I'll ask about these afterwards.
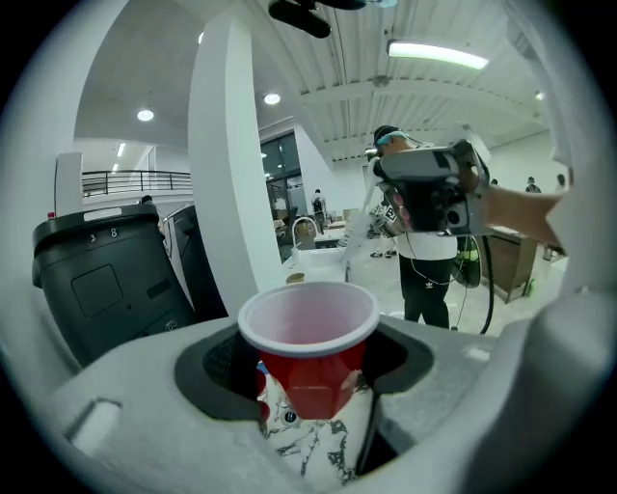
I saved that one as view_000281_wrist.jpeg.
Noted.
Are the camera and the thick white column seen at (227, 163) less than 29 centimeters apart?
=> No
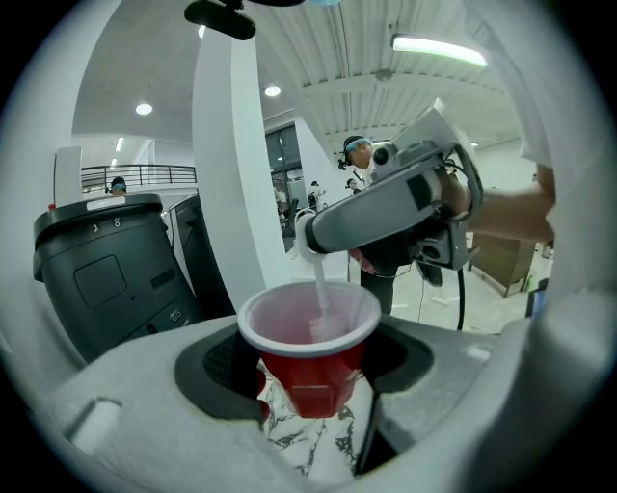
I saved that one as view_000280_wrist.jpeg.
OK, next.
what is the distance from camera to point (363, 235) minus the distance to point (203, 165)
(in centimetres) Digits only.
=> -37.0
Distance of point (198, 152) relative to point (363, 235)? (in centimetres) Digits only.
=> 68.7
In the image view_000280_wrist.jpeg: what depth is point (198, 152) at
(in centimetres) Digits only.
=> 43.4
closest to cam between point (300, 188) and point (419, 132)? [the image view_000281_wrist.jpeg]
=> point (419, 132)
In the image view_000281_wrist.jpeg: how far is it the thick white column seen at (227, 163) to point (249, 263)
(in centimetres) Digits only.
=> 34.1
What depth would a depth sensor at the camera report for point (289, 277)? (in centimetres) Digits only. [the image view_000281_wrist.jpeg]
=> 91.7
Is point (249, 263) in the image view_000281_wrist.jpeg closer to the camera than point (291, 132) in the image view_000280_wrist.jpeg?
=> Yes
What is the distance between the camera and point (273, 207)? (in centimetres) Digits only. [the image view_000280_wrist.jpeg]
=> 60.9
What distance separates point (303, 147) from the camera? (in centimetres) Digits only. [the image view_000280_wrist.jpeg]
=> 430.6
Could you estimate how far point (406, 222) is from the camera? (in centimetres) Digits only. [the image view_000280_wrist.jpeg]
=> 7.4
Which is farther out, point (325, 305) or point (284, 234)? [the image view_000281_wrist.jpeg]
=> point (284, 234)
